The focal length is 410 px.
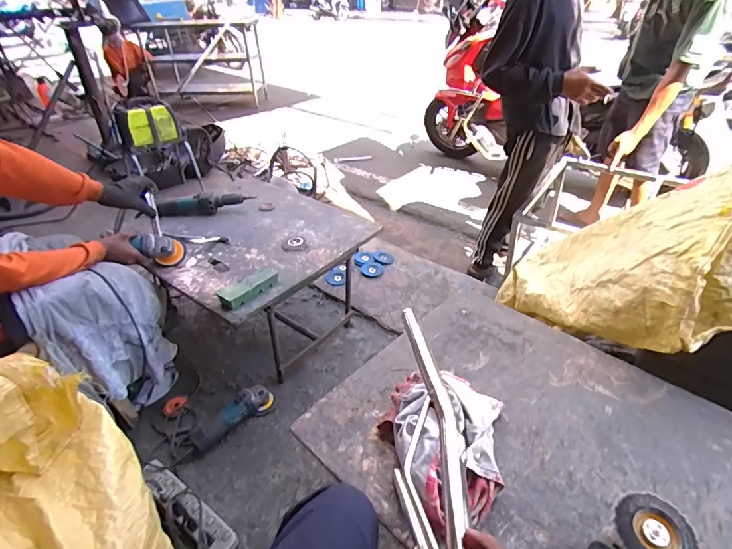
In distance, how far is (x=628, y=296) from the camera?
87.9 centimetres

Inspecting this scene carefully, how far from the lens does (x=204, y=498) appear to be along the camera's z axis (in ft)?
3.574

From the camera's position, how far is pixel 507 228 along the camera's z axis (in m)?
1.749

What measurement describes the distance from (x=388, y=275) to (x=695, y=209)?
1152 mm

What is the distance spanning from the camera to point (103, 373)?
1.077 meters

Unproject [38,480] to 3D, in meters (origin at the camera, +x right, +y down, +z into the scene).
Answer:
(-0.725, 0.456, 0.913)

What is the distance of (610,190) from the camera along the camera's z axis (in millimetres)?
2200

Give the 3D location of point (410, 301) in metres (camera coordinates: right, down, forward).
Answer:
(0.185, 0.111, 1.700)

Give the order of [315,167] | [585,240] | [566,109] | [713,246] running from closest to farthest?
[713,246], [585,240], [566,109], [315,167]

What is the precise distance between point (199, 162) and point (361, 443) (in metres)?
2.408

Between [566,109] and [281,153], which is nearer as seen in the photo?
[566,109]

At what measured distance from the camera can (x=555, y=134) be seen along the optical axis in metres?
1.492

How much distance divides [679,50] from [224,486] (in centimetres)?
208.9

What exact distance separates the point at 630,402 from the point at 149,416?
4.339 feet

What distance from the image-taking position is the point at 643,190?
6.310ft

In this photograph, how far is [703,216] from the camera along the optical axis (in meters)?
0.822

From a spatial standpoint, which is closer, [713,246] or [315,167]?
[713,246]

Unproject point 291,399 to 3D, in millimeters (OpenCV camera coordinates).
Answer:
(-240, 405, 1333)

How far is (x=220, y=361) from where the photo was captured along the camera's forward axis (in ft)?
4.885

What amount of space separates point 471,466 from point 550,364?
33.3 centimetres

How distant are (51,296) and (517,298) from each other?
50.94 inches

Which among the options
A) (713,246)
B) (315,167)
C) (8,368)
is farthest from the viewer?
(315,167)

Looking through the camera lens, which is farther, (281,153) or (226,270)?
(281,153)
